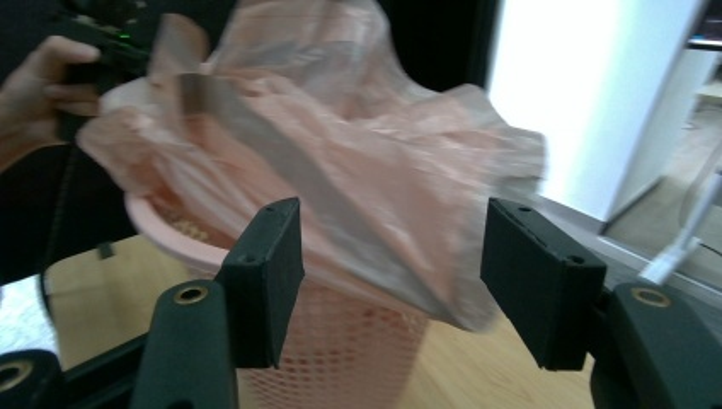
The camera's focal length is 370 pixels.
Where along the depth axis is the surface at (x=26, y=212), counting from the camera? 108.3 cm
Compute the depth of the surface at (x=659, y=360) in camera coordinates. 4.9 cm
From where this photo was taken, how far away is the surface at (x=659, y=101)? 143.8 cm
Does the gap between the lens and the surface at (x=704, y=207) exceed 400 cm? nope
